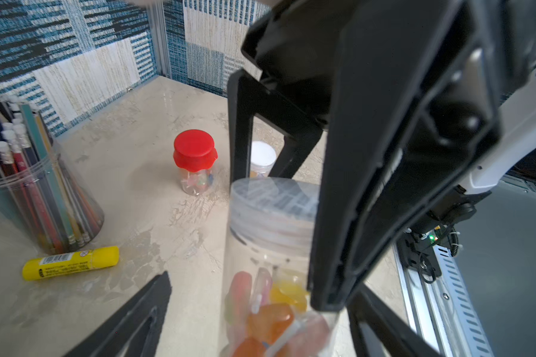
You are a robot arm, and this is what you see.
Query: Would pushing the red-lidded jar located at (194, 161) to the left, as seen from the camera, move it toward the yellow glue stick located at (71, 262)?
[A] yes
[B] no
Result: [A] yes
Query: Nudging the yellow glue stick located at (71, 262) sideways with fingers on its right side in the camera's view: toward the gripper or away from the gripper?
[A] away from the gripper
[B] toward the gripper
Result: [A] away from the gripper
Query: With scissors working up from the picture's bottom, which of the yellow glue stick located at (71, 262) or the red-lidded jar located at (194, 161) do they reach first?
[A] the red-lidded jar
[B] the yellow glue stick
Result: [B] the yellow glue stick
Query: If this image were a map with north pointing down, which of the red-lidded jar located at (194, 161) or the yellow glue stick located at (71, 262) would lie further north?
[A] the red-lidded jar
[B] the yellow glue stick
Result: [B] the yellow glue stick
